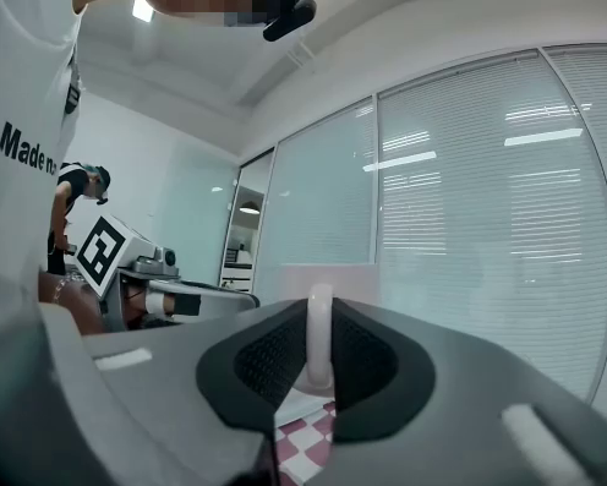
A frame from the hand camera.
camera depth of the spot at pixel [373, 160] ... 3 feet
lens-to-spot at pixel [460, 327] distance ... 2 feet
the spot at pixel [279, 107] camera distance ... 7 feet
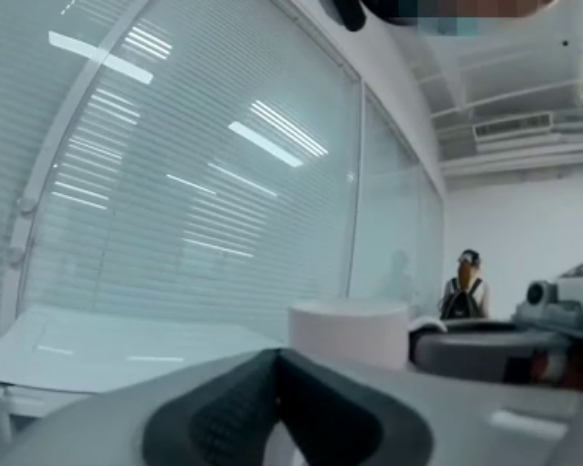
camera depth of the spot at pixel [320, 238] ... 3 feet
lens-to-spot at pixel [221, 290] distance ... 2 feet
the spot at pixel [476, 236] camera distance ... 10 feet
